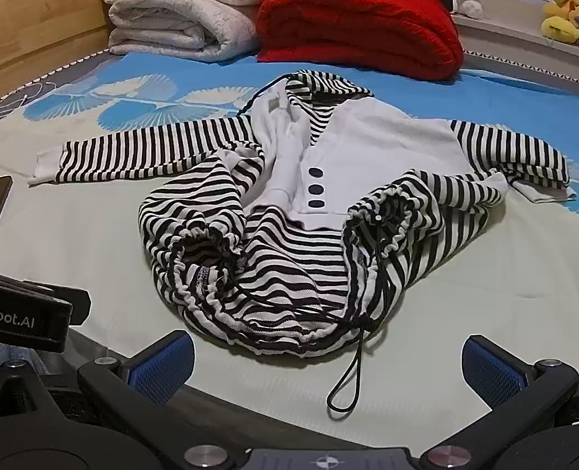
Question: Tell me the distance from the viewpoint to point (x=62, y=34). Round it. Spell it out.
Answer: one hundred ten centimetres

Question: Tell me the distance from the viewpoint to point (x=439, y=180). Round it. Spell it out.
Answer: forty-five centimetres

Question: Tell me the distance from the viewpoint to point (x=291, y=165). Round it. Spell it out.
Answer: fifty-seven centimetres

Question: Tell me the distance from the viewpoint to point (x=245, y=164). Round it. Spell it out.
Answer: fifty-four centimetres

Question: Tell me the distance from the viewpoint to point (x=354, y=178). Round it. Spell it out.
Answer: fifty-seven centimetres

